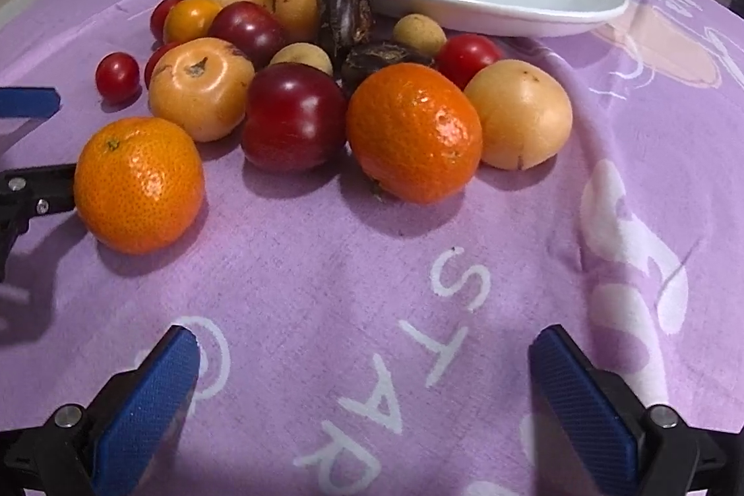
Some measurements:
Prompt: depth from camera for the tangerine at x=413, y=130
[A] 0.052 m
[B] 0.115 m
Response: [B]

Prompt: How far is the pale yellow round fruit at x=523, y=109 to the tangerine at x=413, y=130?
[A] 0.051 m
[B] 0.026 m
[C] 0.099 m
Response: [A]

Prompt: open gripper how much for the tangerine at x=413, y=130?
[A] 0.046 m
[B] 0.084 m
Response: [A]

